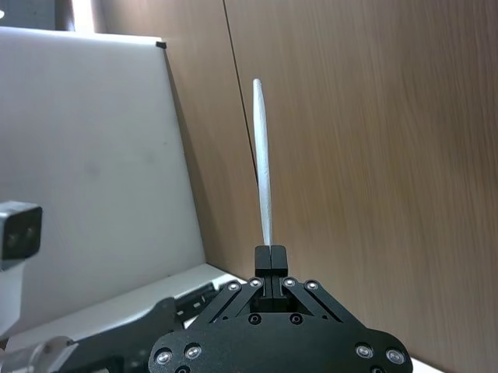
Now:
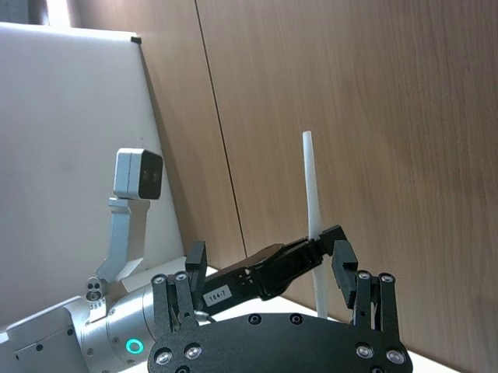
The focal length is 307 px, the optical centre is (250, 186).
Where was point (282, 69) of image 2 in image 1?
[318, 72]
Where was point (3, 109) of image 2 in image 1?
[32, 114]
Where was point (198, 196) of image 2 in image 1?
[222, 203]
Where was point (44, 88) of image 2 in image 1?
[71, 94]
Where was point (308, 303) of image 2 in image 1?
hidden
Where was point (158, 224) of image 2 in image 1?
[180, 230]
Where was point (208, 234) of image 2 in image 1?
[232, 241]
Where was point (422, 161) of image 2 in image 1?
[481, 171]
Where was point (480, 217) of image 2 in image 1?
out of view
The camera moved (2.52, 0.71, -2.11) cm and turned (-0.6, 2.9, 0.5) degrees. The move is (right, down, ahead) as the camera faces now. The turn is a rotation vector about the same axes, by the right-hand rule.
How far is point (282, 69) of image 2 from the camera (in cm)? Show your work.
Match in image 1: (318, 72)
Lens distortion: small
With the camera's turn undone = (318, 72) rotated by (0.6, -2.9, -0.5) degrees = (301, 69)
Disparity in x = 301 - 282 = 19 px
Pixels from centre = 301 - 250 = 51 px
Depth = (focal length × move right - pixels from centre × move ahead) / disparity = (307 × 2.52 - 51 × (-2.11)) / 19 = (773.64 - (-107.61)) / 19 = 881.25 / 19 = 46.4 cm
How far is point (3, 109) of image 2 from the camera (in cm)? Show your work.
Match in image 1: (32, 114)
Lens distortion: small
With the camera's turn undone = (32, 114) rotated by (0.6, -2.9, -0.5) degrees = (6, 110)
Disparity in x = 6 - 3 = 3 px, too small to triangulate
Estimated depth ≈ 69.2 cm
